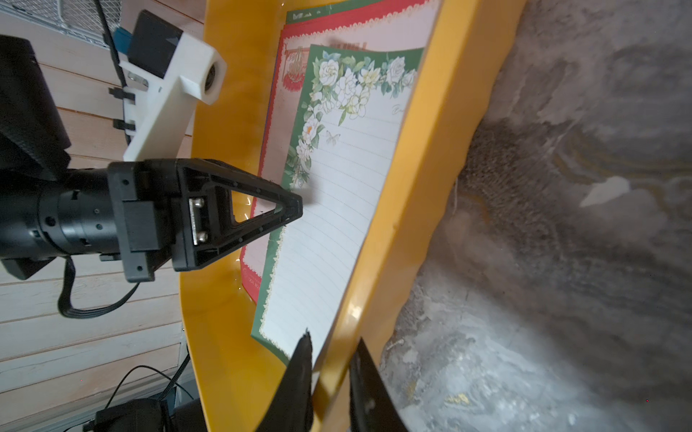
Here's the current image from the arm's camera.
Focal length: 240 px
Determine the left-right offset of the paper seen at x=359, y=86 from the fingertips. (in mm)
That's 15 mm right.

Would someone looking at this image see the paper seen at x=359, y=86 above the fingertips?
Yes.

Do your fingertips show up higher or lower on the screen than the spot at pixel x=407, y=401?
In the photo, the fingertips appear higher than the spot at pixel x=407, y=401.

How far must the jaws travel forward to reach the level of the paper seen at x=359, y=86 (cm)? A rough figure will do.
Approx. 10 cm.

